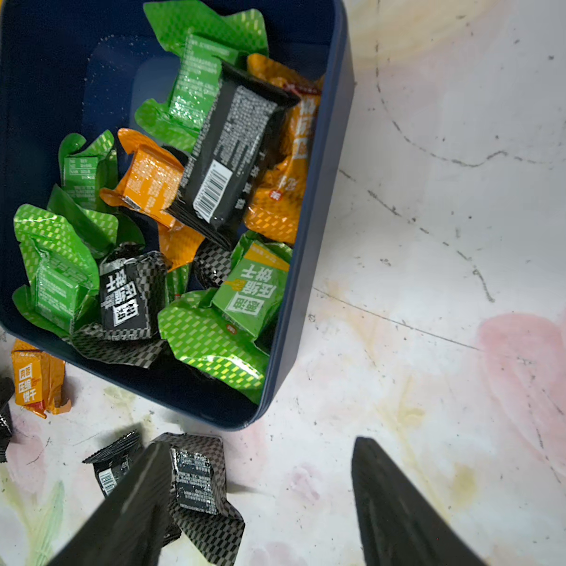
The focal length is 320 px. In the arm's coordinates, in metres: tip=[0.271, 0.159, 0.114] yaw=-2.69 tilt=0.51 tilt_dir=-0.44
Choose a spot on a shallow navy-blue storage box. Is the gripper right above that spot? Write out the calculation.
Shallow navy-blue storage box: pixel (85, 62)
Going straight down, the gripper lands at: (316, 356)
Offset right in the image ≈ -0.160 m
Offset up in the image ≈ 0.180 m
Image right, in the arm's axes = (cos(yaw), sin(yaw)) = (cos(-2.69), sin(-2.69)) = (-0.900, -0.436)
Image up, in the arm's axes = (-sin(yaw), cos(yaw)) = (0.436, -0.900)
Move = offset right × image right + offset up × image up = -0.160 × (-0.900, -0.436) + 0.180 × (0.436, -0.900) = (0.222, -0.092) m
Target = tip + move = (0.271, 0.159) + (0.222, -0.092) = (0.493, 0.067) m
Length of the move = √(0.222² + (-0.092)²) = 0.240 m
Lined up (within 0.02 m)? 0.240 ≥ 0.02, so no
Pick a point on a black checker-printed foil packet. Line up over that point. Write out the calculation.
Black checker-printed foil packet: pixel (213, 531)
Going straight down, the gripper lands at: (316, 356)
Offset right in the image ≈ -0.060 m
Offset up in the image ≈ -0.108 m
Image right, in the arm's axes = (cos(yaw), sin(yaw)) = (cos(-2.69), sin(-2.69)) = (-0.900, -0.436)
Image up, in the arm's axes = (-sin(yaw), cos(yaw)) = (0.436, -0.900)
Move = offset right × image right + offset up × image up = -0.060 × (-0.900, -0.436) + (-0.108) × (0.436, -0.900) = (0.007, 0.123) m
Target = tip + move = (0.271, 0.159) + (0.007, 0.123) = (0.278, 0.282) m
Length of the move = √(0.007² + 0.123²) = 0.123 m
Lined up already (within 0.02 m)? 0.123 ≥ 0.02, so no
